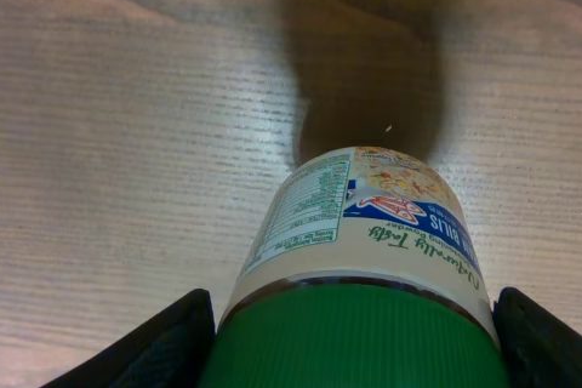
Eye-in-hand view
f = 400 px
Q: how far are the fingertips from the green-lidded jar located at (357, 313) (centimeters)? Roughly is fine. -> It's 3 cm.
